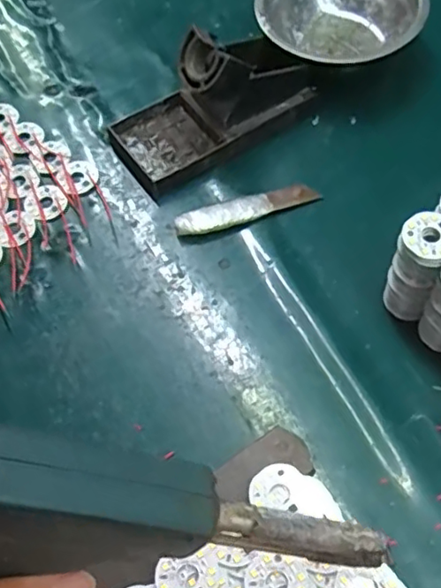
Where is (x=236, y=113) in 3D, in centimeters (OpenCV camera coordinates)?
(1.2, -12.7, 44.9)

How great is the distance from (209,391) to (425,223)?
0.161 meters

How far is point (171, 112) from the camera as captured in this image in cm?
47.9

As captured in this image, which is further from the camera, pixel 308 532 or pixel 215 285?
pixel 215 285

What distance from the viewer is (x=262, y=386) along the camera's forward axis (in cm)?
36.0

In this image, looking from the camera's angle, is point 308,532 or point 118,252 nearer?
point 308,532

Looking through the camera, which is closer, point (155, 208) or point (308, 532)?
point (308, 532)

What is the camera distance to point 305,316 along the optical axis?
38.5cm

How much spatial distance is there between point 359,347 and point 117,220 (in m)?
0.194

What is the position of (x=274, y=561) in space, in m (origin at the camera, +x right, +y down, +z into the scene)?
(0.027, 0.134, 0.273)

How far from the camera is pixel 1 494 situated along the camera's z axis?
0.514 ft

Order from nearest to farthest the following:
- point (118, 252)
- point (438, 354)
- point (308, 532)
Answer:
1. point (308, 532)
2. point (438, 354)
3. point (118, 252)

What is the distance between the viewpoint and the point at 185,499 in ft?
0.597

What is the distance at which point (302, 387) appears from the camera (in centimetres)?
35.9

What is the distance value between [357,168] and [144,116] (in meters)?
0.167

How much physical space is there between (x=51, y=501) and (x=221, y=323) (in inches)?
9.12

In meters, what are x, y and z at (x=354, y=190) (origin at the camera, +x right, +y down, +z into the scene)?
(0.099, -0.072, 0.443)

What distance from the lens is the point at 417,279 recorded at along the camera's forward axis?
13.84 inches

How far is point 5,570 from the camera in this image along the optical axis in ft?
0.637

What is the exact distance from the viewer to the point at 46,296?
1.314 feet

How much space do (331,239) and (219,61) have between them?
140 mm

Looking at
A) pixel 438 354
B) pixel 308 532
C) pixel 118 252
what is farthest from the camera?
pixel 118 252

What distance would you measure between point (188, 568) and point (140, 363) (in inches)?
5.47
